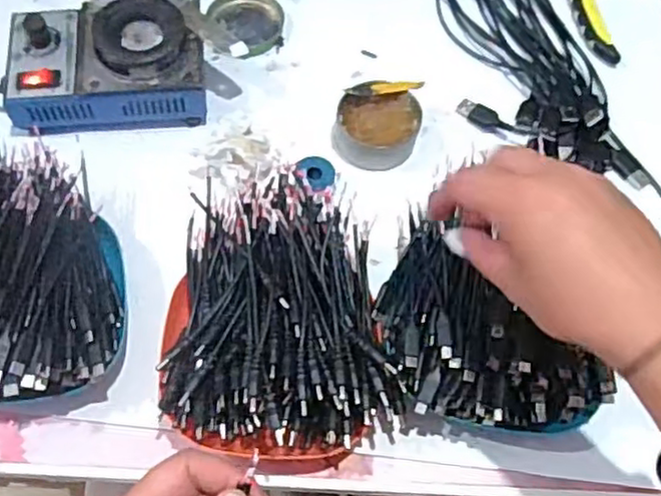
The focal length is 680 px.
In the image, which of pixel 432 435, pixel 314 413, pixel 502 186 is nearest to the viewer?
pixel 502 186

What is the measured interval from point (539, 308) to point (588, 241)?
0.123ft

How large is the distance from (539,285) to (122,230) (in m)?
0.30

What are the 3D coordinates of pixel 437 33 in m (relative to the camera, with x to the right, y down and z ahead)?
(0.087, -0.179, 0.610)

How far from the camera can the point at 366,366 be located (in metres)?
0.40

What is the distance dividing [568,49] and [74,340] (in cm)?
46.1

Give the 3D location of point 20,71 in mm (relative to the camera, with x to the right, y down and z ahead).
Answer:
(-237, -132, 511)

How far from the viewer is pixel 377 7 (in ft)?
2.04

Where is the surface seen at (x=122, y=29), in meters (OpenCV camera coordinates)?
(-0.158, -0.162, 0.516)

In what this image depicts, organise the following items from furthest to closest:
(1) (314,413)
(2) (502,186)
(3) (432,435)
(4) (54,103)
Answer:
(4) (54,103) > (3) (432,435) > (1) (314,413) > (2) (502,186)

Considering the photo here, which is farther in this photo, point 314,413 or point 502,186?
point 314,413

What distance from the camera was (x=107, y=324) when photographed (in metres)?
0.42

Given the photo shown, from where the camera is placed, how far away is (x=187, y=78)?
516 mm

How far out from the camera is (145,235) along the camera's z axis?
491 mm

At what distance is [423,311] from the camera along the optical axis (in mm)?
436

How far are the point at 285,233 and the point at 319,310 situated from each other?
0.06m

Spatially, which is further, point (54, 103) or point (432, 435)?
point (54, 103)

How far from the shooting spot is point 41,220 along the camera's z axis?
435mm

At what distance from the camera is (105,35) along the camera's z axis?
1.685ft

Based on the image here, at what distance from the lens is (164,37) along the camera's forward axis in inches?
20.54

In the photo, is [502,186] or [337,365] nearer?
[502,186]

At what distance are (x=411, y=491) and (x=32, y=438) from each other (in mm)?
244

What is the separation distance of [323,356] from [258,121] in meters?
0.23
